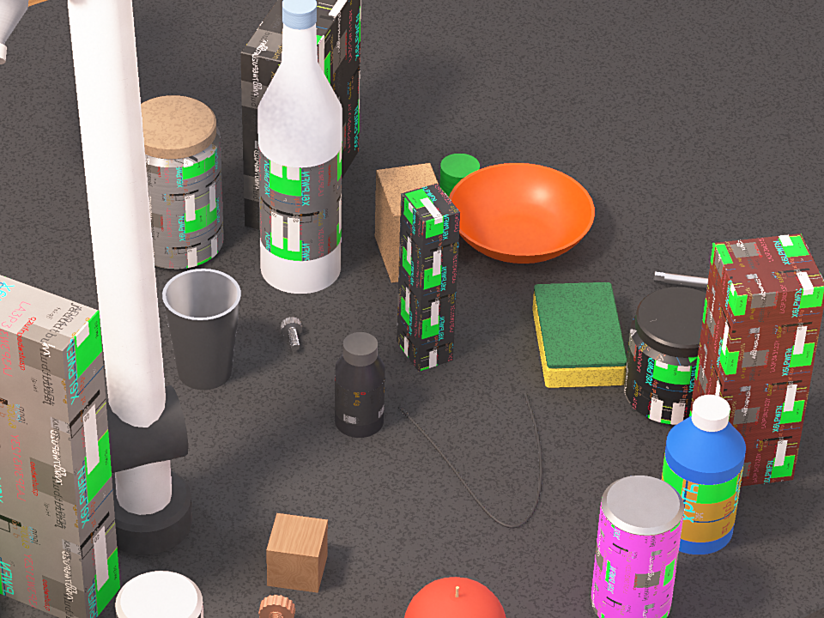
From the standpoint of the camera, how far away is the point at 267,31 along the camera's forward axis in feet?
7.618

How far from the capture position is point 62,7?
8.868 ft

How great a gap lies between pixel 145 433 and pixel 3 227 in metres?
0.466

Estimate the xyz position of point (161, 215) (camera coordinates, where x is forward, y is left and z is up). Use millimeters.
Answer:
(2331, 232, 87)

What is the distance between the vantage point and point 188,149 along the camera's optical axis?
2289mm

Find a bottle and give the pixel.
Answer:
[705,474]

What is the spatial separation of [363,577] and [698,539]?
28.2 centimetres

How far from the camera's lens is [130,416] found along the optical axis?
2.021m

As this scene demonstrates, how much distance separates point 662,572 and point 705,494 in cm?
9.6

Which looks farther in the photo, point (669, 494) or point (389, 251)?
point (389, 251)

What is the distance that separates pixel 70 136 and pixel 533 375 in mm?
569

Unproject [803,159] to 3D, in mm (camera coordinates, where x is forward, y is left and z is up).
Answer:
(2535, -395, 151)

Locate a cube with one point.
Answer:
(297, 553)

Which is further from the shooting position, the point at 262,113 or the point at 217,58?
the point at 217,58

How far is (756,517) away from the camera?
2.155 meters

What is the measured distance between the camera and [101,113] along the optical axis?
1.857 m

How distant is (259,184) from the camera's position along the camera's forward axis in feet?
7.581

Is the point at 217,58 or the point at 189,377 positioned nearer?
the point at 189,377

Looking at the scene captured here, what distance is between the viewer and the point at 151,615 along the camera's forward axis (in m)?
1.891
